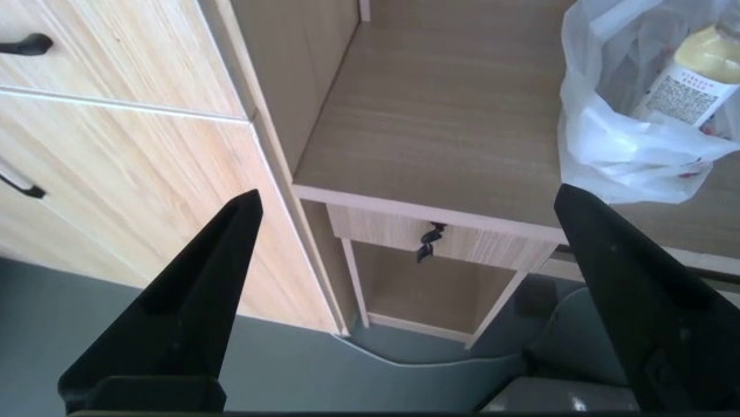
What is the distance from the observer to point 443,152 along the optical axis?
47.1cm

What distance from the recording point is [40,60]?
1.135 feet

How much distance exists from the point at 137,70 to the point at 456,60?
41.4cm

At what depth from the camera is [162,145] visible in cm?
41.4

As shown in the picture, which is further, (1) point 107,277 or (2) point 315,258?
(1) point 107,277

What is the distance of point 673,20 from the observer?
54.2cm

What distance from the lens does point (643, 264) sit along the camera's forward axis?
3.59 inches

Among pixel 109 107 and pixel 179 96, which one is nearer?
pixel 179 96

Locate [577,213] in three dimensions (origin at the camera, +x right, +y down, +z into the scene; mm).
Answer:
(64, 2, 117)

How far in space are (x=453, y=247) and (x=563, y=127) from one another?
201 millimetres

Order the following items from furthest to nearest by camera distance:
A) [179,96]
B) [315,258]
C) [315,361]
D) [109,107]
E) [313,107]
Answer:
[315,361], [315,258], [313,107], [109,107], [179,96]

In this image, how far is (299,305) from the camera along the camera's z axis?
0.835 metres

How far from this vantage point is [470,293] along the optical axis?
3.260 feet

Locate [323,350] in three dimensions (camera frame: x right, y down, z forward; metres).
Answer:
(-0.127, 0.399, 1.065)

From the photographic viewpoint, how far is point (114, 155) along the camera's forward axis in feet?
1.487

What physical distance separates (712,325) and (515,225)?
0.358 metres

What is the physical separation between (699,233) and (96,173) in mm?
720

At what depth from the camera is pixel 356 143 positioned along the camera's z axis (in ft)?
1.586

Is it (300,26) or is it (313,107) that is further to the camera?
(313,107)

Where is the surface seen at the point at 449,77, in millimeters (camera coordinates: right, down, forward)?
(112, -184, 546)

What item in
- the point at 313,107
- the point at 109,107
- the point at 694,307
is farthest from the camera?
the point at 313,107

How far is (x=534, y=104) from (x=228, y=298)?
507 mm

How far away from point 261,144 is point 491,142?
10.85 inches
